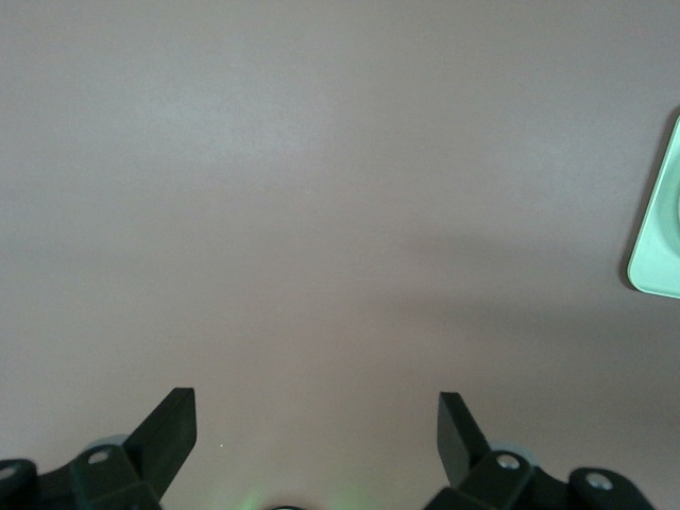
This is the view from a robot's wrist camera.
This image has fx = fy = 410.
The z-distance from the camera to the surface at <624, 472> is 0.65 meters.
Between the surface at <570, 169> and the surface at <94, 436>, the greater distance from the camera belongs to the surface at <94, 436>.
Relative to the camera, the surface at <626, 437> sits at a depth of 0.64 meters.
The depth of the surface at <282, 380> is 0.64 meters.
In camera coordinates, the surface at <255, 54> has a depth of 0.55 meters.
